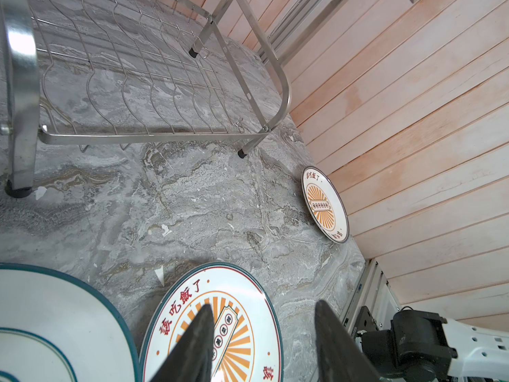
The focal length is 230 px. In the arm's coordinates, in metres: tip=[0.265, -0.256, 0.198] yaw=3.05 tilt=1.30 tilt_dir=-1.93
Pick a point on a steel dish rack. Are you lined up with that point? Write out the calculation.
Steel dish rack: at (126, 43)
Where the gripper would land if it went straight down: (130, 354)
Offset right in the image: about -0.138 m
Offset up in the image: about 0.360 m
Image right, in the arm's axes = (cos(yaw), sin(yaw)) = (cos(3.05), sin(3.05)) = (-0.996, 0.091)
Image up, in the arm's axes = (-sin(yaw), cos(yaw)) = (-0.091, -0.996)
Move = offset right * image right + offset up * image up = -0.138 * (-0.996, 0.091) + 0.360 * (-0.091, -0.996) = (0.105, -0.371) m
Target = tip + move = (0.265, -0.256) + (0.105, -0.371) = (0.370, -0.627) m
Length of the move = sqrt(0.105^2 + (-0.371)^2) = 0.386 m
Lined up (within 0.02 m)? 0.386 >= 0.02, so no
